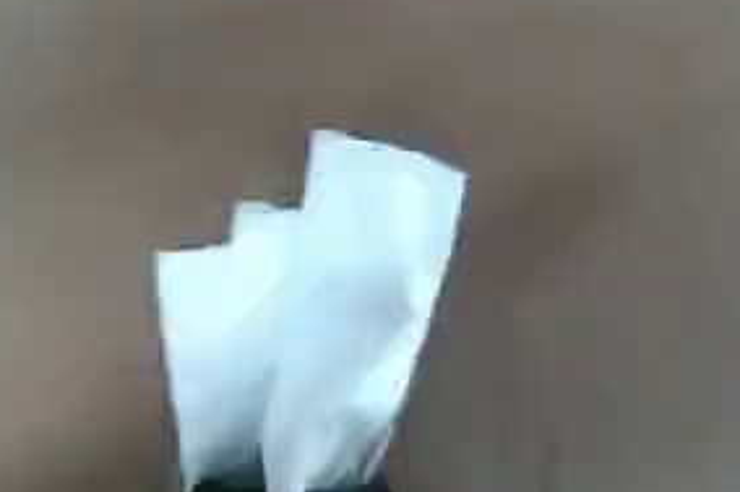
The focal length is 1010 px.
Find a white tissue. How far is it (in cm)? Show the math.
Pixel: (298, 318)
Opposite edges: (238, 468), (342, 133)
Span in pixels = sqrt((342 - 238)^2 + (468 - 133)^2) = 351 px
Physical span ≈ 5.3 cm
Depth = focal length * physical span / span in pixels = 1010 * 5.3 / 351 = 15.3 cm
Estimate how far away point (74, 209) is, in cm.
15.2
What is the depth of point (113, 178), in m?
0.151
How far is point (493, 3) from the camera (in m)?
0.144
